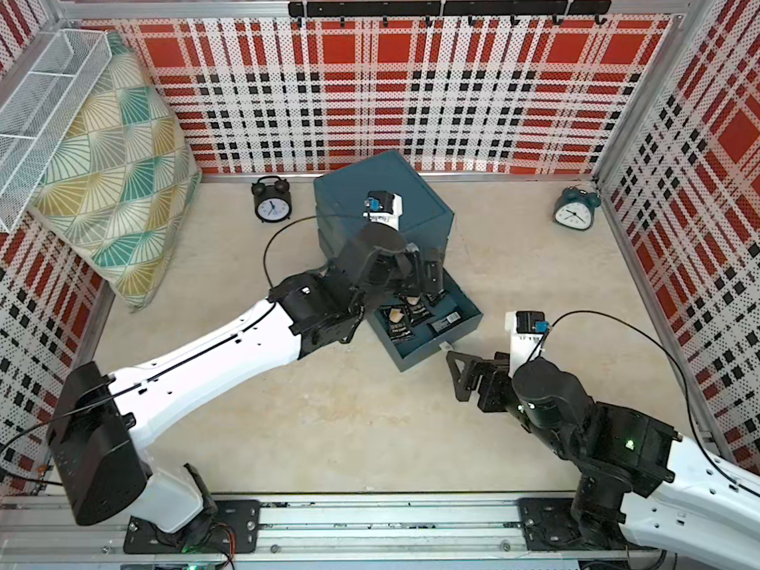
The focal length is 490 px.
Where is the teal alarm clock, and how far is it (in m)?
(576, 207), 1.092 m
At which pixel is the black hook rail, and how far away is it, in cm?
(514, 8), 90.3 cm
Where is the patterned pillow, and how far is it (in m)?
(117, 188), 0.869 m
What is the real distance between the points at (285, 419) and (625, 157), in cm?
99.0
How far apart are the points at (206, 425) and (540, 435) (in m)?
0.567
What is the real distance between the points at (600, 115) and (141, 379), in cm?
112.2
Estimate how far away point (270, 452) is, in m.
0.829
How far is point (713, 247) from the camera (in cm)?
90.3
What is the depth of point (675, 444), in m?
0.524
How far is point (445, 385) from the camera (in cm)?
90.0
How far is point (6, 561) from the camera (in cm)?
73.1
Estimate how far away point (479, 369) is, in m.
0.669
